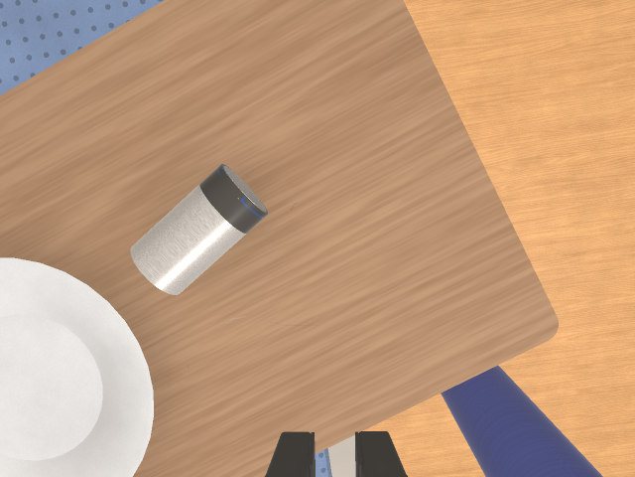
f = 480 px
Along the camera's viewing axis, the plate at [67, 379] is 26 cm out.
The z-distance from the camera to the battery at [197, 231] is 22 cm.
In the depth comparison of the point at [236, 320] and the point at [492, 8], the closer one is the point at [236, 320].
